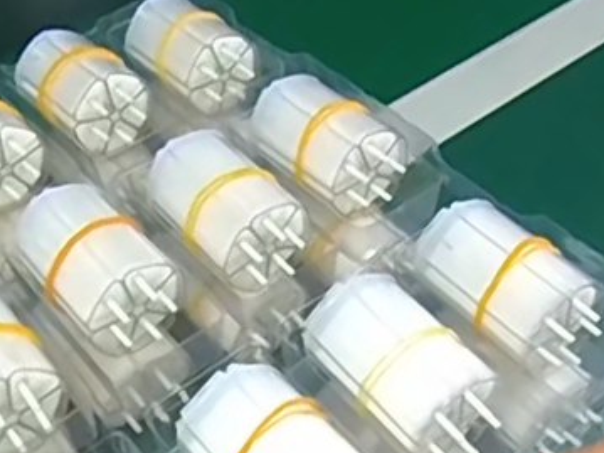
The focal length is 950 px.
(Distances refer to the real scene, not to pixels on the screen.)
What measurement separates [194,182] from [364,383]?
107mm

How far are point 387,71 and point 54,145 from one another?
1.25m

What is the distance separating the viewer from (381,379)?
292 mm

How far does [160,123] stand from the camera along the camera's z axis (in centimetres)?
43.4

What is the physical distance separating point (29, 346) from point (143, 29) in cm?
18.2

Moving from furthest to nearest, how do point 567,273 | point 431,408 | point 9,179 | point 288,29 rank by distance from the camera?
point 288,29
point 9,179
point 567,273
point 431,408

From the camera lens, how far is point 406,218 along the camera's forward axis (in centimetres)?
39.1

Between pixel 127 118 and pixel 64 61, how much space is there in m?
0.04

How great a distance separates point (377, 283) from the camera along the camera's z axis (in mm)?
312

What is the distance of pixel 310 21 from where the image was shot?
1560 millimetres

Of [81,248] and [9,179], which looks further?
[9,179]

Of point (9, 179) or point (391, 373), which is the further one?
point (9, 179)

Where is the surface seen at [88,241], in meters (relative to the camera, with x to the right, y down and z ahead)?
(-0.073, 0.005, 0.324)

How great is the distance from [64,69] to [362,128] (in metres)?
0.13

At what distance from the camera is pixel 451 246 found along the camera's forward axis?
0.33m

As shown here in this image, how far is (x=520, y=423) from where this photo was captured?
1.041ft

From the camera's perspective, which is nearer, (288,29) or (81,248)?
(81,248)

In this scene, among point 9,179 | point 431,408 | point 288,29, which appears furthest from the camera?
point 288,29

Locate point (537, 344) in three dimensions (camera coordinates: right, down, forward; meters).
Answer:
(0.076, 0.038, 0.307)

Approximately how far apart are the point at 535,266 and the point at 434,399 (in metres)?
0.06

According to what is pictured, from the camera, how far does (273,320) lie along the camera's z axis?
14.09 inches

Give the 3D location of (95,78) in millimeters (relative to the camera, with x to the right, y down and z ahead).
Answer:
(-85, -61, 390)

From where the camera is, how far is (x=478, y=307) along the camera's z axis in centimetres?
31.6
